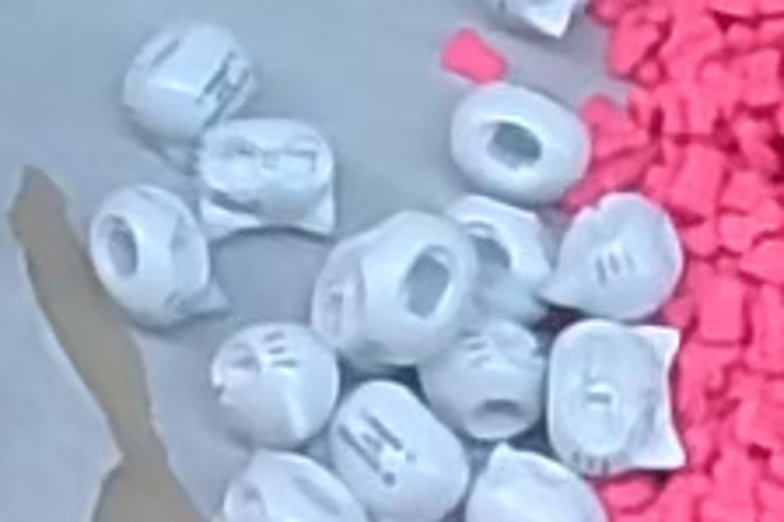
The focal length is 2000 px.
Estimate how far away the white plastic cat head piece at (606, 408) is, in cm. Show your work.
Opposite edges: (609, 320), (609, 478)
True size ≈ 2.7 cm
Apparent size = 478 - 320 = 158 px
Distance from the camera = focal length × true size / apparent size = 2000 × 2.7 / 158 = 34.2 cm
